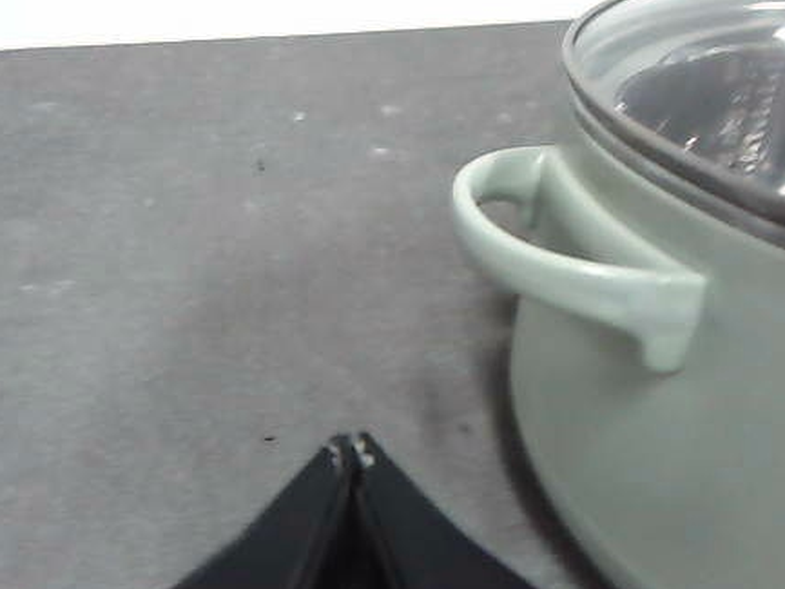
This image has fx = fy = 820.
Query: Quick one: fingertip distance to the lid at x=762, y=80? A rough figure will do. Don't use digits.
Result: ten inches
